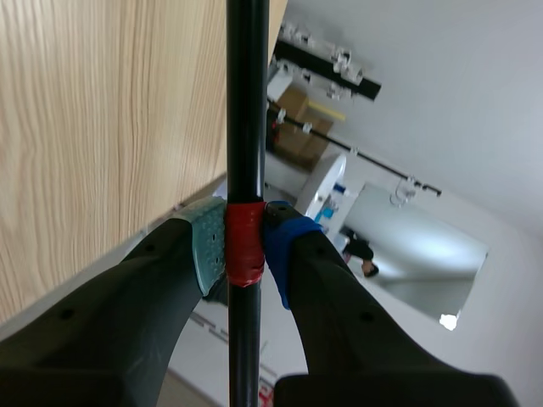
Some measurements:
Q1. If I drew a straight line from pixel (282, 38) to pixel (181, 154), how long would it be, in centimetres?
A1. 154.3 cm

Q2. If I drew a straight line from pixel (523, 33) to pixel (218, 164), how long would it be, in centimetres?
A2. 130.4 cm

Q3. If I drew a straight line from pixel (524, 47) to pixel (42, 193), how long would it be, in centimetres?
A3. 154.6 cm

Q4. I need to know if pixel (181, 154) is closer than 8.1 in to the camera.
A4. no

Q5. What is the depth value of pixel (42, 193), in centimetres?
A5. 21.8 cm

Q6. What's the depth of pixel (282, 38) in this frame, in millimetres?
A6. 1674 mm

